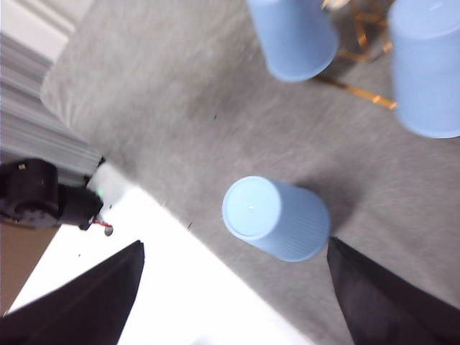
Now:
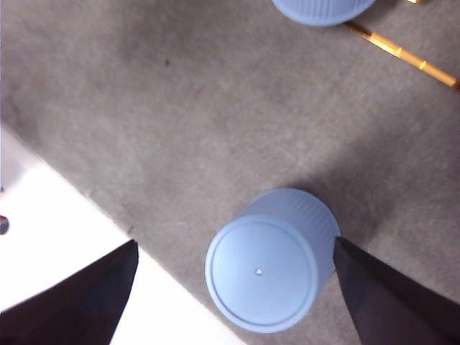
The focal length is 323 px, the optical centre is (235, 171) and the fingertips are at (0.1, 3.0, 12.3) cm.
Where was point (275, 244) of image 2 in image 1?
[259, 190]
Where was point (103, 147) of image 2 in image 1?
[175, 173]
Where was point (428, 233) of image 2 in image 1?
[389, 209]
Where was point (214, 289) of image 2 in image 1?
[227, 220]
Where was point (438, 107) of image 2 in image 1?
[387, 124]
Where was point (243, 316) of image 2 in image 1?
[242, 233]
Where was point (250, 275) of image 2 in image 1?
[245, 210]
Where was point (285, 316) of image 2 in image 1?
[264, 229]
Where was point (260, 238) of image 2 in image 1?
[251, 188]
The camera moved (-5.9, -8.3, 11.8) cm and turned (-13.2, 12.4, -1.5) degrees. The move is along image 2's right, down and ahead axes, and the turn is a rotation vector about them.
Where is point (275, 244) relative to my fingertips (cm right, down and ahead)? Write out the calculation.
In image 1: (259, 190)
Lens distortion: small
Without the rotation = (259, 190) rotated by (13.2, -12.4, 1.5) degrees = (189, 114)
Shift in y = 114 - 244 = -130 px
Pixels from centre = 114 - 171 = -57 px
Depth = (focal length × move down - pixels from centre × move ahead) / shift = (323 × (-8.3) - (-57) × 11.8) / (-130) = (-2680.9 - (-672.6)) / (-130) = -2008.3 / (-130) = 15.4 cm
Right of the camera = (x - centre x) × depth / focal length = (275 - 235) × 15.4 / 323 = 1.9 cm
Down from the camera = (y - centre y) × depth / focal length = (244 - 171) × 15.4 / 323 = 3.5 cm
Offset = (right, down, depth) - fingertips = (1.9, 3.5, 15.4) - (0.1, 3.0, 12.3) = (1.8, 0.5, 3.1) cm
Would closing now pinch that exact spot? no
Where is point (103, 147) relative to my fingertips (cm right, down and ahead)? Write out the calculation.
In image 1: (175, 173)
Lens distortion: small
Without the rotation = (175, 173) rotated by (13.2, -12.4, 1.5) degrees = (96, 92)
Shift in y = 92 - 147 = -55 px
Pixels from centre = 92 - 171 = -79 px
Depth = (focal length × move down - pixels from centre × move ahead) / shift = (323 × (-8.3) - (-79) × 11.8) / (-55) = (-2680.9 - (-932.2)) / (-55) = -1748.7 / (-55) = 31.8 cm
Right of the camera = (x - centre x) × depth / focal length = (103 - 235) × 31.8 / 323 = -13.0 cm
Down from the camera = (y - centre y) × depth / focal length = (147 - 171) × 31.8 / 323 = -2.4 cm
Offset = (right, down, depth) - fingertips = (-13.0, -2.4, 31.8) - (0.1, 3.0, 12.3) = (-13.1, -5.4, 19.5) cm
Would closing now pinch that exact spot? no
